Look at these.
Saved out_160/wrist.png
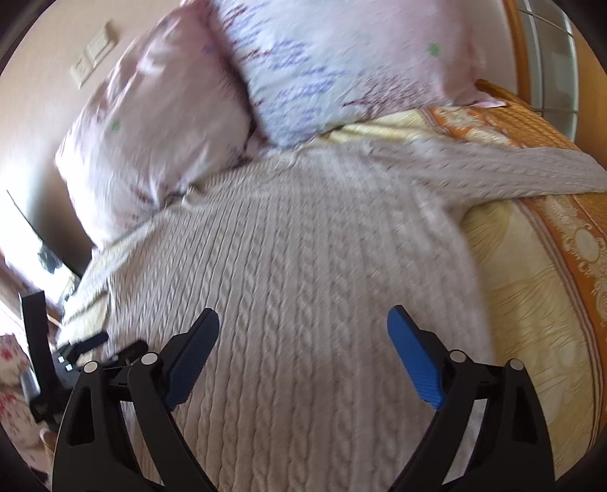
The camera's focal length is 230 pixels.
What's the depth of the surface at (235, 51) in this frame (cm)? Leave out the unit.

26.9

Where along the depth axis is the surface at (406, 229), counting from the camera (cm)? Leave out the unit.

15.3

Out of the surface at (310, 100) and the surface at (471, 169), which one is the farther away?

surface at (310, 100)

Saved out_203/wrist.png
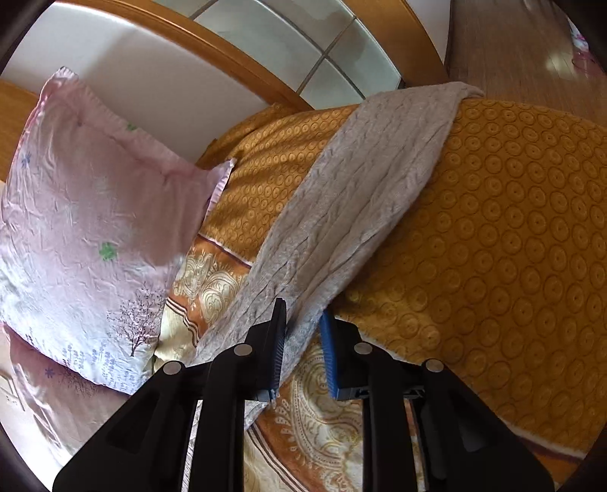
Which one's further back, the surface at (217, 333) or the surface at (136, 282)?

surface at (136, 282)

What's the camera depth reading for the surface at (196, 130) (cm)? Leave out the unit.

33.2

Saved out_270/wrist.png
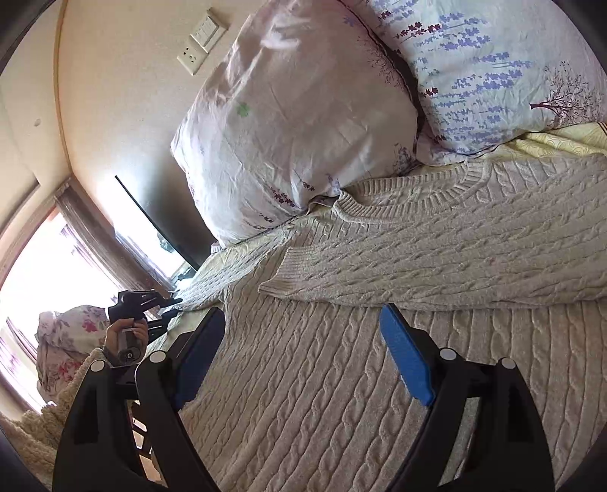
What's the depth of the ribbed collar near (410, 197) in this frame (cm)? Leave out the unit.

25.3

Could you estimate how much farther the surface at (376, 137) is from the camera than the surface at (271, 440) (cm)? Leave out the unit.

13.5

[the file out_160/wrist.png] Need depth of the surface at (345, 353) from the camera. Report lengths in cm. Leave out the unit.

12.0

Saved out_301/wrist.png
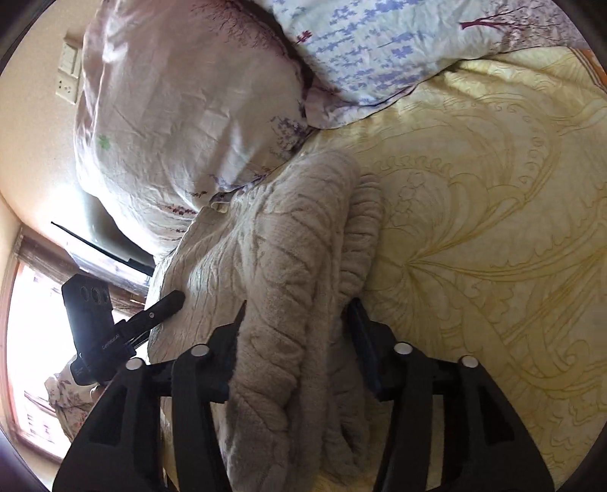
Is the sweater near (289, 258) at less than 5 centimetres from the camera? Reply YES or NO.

NO.

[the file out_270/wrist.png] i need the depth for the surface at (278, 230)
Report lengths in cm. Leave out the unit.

45.1

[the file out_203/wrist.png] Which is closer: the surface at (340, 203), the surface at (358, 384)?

surface at (358, 384)

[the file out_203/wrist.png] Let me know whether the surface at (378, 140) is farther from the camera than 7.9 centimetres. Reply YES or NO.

YES.

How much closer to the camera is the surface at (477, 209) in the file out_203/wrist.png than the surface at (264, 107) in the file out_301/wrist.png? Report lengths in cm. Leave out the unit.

11.6

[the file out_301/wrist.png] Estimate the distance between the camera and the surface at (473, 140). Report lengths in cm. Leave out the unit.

10.4

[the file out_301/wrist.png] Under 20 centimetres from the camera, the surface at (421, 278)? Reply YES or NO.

YES.

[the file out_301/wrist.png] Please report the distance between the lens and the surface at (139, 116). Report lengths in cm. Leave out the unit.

17.5

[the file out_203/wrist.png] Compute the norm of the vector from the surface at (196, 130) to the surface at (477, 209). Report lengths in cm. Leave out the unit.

40.3

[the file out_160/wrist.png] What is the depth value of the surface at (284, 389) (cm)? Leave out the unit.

11.7

